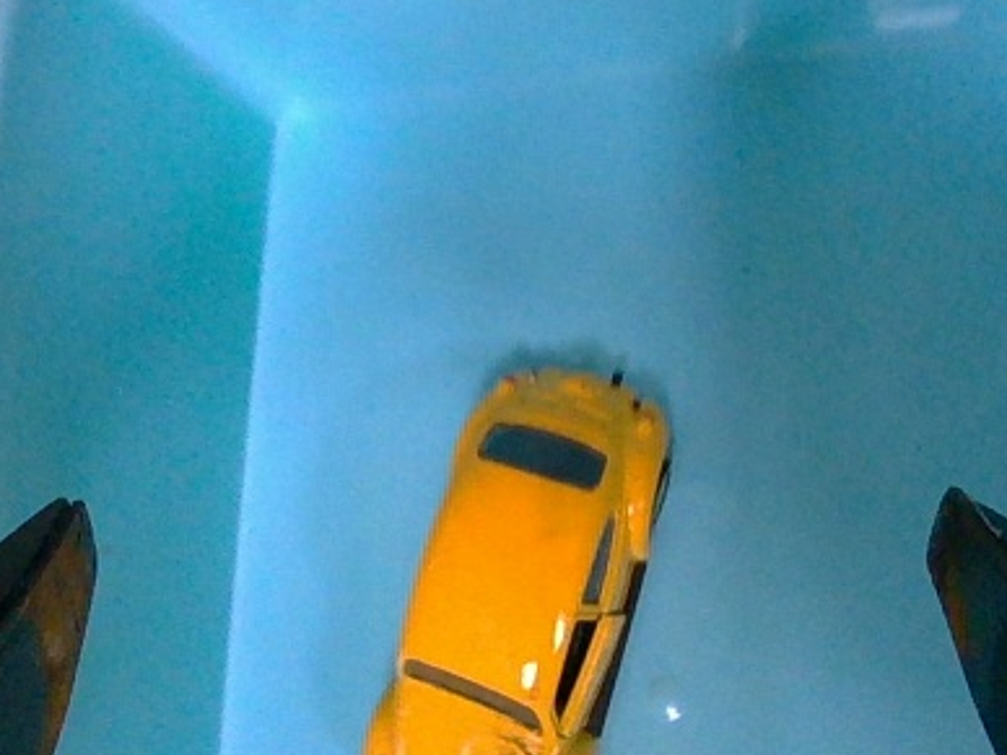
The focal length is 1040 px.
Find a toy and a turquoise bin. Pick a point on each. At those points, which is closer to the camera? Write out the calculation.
Toy: at (486, 727), depth ≈ 20.7 cm
Turquoise bin: at (774, 73), depth ≈ 25.2 cm
Comparison: 20.7 < 25.2
Closer: toy
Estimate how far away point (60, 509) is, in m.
0.096
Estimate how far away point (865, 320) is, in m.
0.233
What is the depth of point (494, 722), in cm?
20.6
